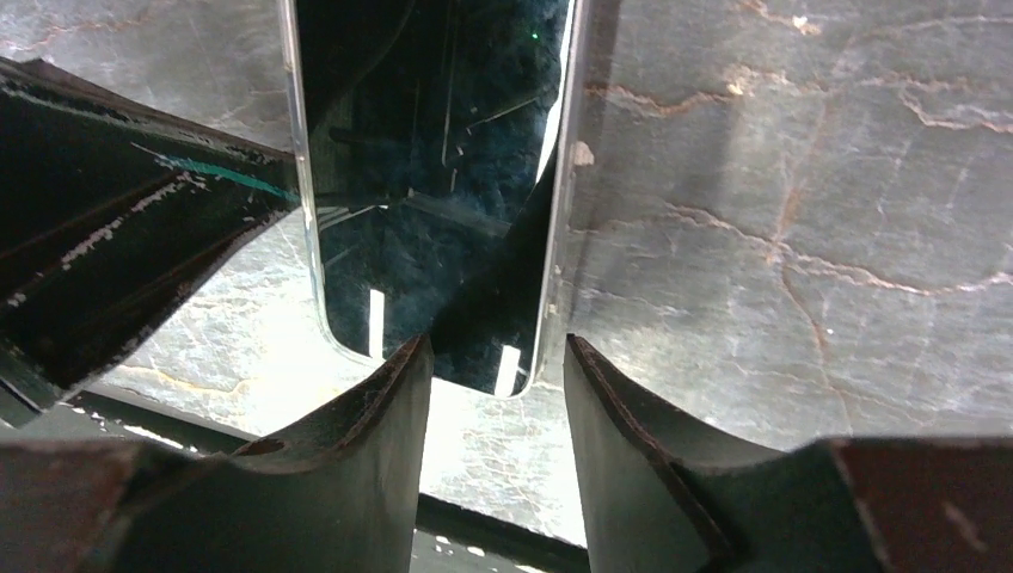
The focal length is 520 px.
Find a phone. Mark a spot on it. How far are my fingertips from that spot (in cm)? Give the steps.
Where the fingertips would meet: pixel (497, 348), depth ≈ 14.9 cm
Phone: pixel (427, 80), depth ≈ 12.4 cm
Ahead = object depth - fingertip depth = 12.4 - 14.9 = -2.5 cm
Right of the fingertips ≈ -1.7 cm
Down from the fingertips ≈ -6.8 cm
Total distance = √(ahead² + right² + down²) = √((-2.5)² + (-1.7)² + (-6.8)²) = 7.4 cm
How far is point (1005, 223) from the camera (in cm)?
11.7
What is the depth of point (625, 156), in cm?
13.1
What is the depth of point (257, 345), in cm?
19.7
